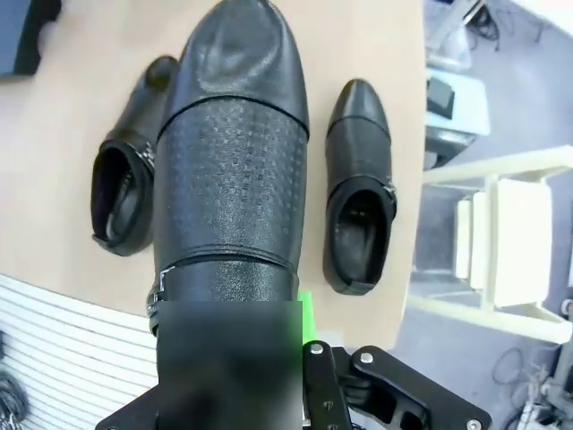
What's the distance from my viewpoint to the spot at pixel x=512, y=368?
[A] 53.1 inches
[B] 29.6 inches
[A]
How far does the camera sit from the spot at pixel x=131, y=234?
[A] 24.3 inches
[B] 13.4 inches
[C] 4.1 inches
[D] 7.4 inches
[B]
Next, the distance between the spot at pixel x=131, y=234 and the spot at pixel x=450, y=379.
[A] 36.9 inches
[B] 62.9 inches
[B]
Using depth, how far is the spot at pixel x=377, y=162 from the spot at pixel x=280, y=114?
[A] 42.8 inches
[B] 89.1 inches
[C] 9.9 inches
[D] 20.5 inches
[C]
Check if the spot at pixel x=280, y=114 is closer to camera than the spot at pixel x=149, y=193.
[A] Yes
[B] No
[A]
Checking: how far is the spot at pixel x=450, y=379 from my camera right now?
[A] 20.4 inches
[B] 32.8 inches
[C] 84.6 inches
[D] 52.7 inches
[D]
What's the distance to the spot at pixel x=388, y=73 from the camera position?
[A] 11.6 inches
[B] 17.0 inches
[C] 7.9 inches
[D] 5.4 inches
[B]
